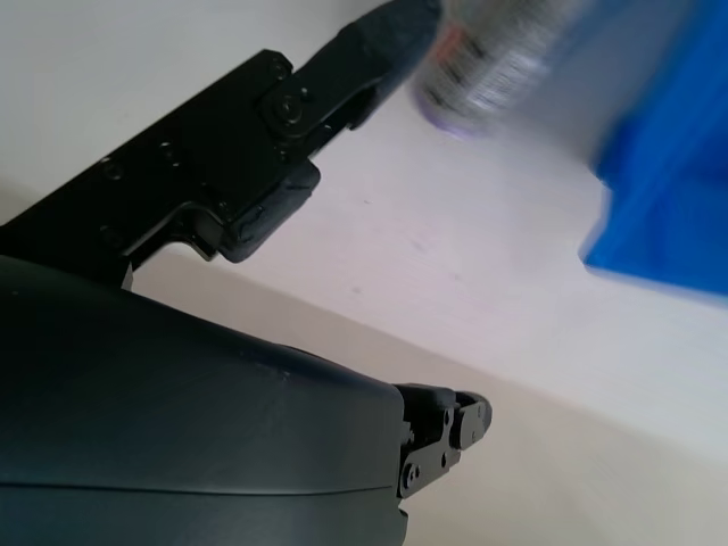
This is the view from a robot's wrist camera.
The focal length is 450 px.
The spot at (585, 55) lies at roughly 21.7 centimetres from the camera.
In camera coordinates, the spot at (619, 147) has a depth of 23.9 centimetres.
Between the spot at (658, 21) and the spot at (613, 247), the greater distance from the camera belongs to the spot at (613, 247).
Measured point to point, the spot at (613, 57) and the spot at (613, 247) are 9.4 centimetres apart.
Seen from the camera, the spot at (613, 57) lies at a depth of 21.3 centimetres.
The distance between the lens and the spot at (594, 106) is 23.8 centimetres.
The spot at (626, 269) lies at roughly 23.7 centimetres from the camera.
